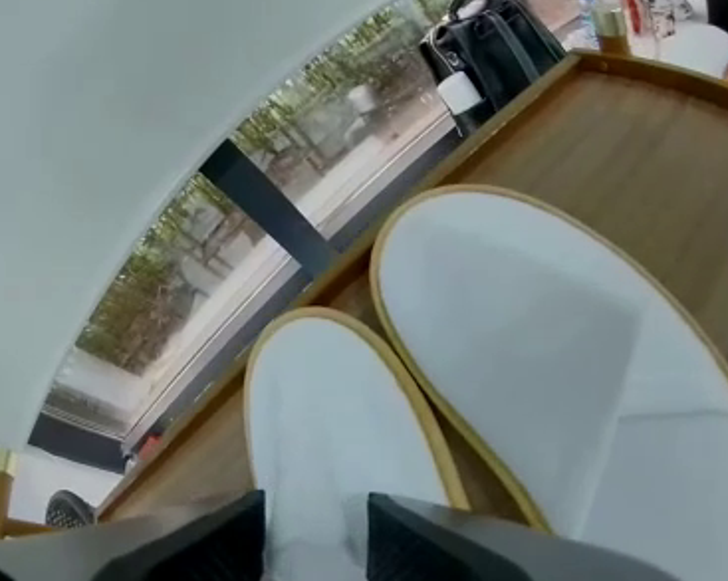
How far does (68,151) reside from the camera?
0.991ft

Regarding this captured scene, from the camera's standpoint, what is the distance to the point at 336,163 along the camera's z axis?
856 millimetres

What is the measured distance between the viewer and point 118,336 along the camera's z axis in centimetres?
74.6

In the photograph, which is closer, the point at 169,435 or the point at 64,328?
the point at 169,435

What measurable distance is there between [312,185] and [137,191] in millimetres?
520

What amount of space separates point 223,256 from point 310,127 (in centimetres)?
42.6

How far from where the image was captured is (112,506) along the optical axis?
19.2 cm

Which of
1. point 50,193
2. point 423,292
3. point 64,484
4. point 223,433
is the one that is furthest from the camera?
point 64,484

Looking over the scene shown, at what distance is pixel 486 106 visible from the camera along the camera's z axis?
54.2cm

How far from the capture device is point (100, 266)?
1.291ft

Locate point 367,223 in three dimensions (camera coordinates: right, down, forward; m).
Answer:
(0.011, -0.162, 0.729)

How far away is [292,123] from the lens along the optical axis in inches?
29.53

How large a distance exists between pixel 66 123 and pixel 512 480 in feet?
1.985

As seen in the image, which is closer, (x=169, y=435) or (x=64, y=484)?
(x=169, y=435)

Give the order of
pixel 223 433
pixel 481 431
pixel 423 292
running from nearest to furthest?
pixel 481 431, pixel 423 292, pixel 223 433

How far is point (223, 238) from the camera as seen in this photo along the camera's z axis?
759mm

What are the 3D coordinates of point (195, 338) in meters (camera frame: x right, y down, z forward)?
(-0.518, 0.135, 0.823)

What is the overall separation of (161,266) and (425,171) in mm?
726

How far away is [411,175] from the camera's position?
72.5 cm

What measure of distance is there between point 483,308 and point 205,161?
503 millimetres

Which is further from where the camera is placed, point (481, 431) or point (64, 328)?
point (64, 328)

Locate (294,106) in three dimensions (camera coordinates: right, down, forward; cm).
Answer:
(-16.5, -49.3, 74.0)

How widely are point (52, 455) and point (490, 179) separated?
1130mm
